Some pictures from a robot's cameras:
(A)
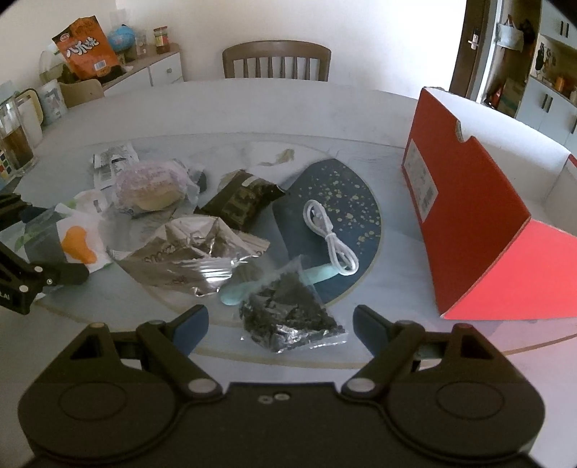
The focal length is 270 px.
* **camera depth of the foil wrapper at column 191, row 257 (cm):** 15.4
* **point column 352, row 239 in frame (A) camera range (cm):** 21.2
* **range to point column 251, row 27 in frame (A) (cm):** 82.0
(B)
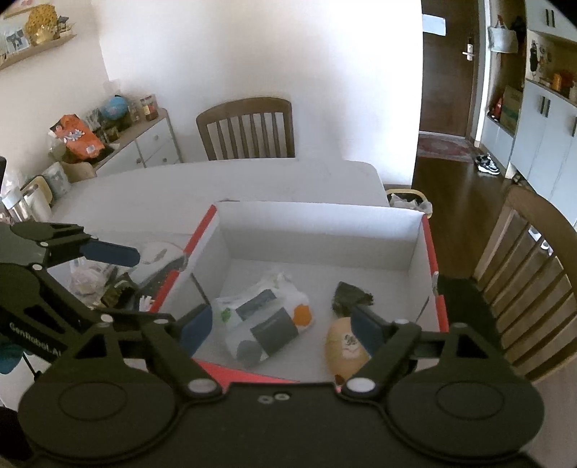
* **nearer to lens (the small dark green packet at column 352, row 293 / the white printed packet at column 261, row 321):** white printed packet
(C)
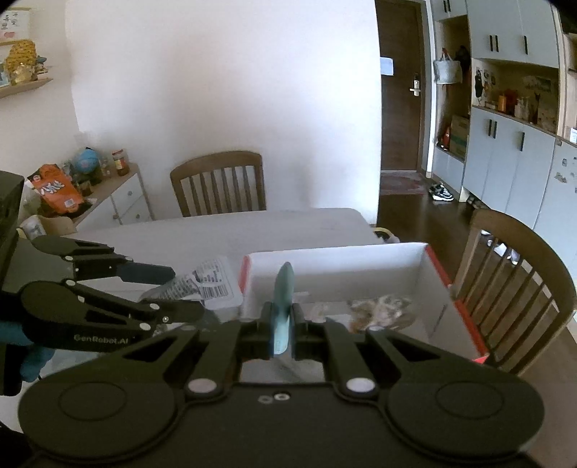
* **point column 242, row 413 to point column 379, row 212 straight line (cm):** 215.8
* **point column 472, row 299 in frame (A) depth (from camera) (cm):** 13.9
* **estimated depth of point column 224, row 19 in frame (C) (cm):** 81.5
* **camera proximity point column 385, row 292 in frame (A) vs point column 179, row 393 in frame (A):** point column 179, row 393 in frame (A)
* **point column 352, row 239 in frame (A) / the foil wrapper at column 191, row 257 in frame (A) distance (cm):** 12.6
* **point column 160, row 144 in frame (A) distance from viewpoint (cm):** 32.0
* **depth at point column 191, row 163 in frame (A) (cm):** 28.4
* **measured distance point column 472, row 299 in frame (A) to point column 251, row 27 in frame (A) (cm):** 118.1
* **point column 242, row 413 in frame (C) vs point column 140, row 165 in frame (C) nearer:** point column 242, row 413 in frame (C)
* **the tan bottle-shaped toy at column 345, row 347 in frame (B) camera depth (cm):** 23.8
